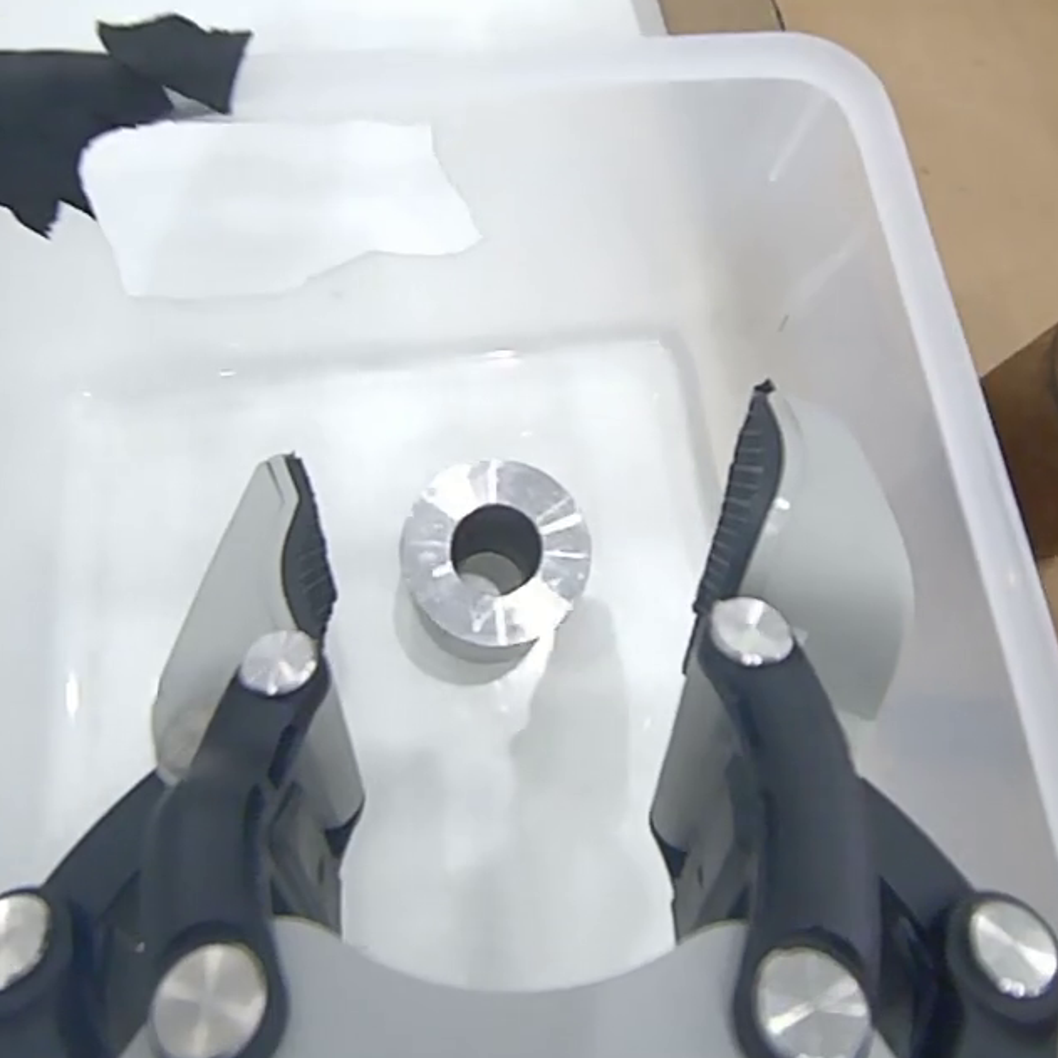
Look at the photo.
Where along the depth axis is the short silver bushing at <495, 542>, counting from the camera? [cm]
17.2 centimetres
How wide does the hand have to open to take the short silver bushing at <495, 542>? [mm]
37 millimetres
